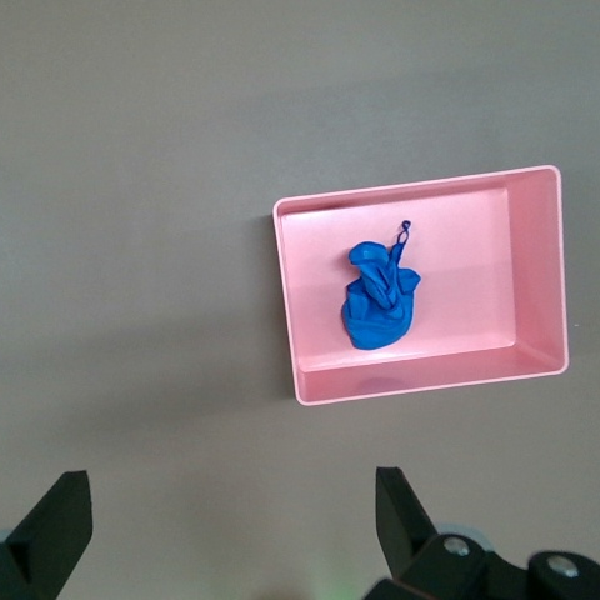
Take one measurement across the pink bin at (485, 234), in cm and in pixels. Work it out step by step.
Physical size ~ 33.4 cm
Opposite edges: (286, 303), (562, 268)
Size in the image = sqrt((562 - 286)**2 + (303 - 268)**2) = 278 px
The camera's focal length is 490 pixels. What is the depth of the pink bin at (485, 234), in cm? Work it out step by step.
Depth = focal length * physical size / size in the image = 490 * 33.4 / 278 = 58.9 cm
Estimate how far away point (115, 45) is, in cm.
60.4
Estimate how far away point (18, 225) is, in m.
0.639
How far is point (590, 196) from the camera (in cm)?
62.8
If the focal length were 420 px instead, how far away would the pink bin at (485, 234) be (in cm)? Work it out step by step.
Depth = focal length * physical size / size in the image = 420 * 33.4 / 278 = 50.5 cm
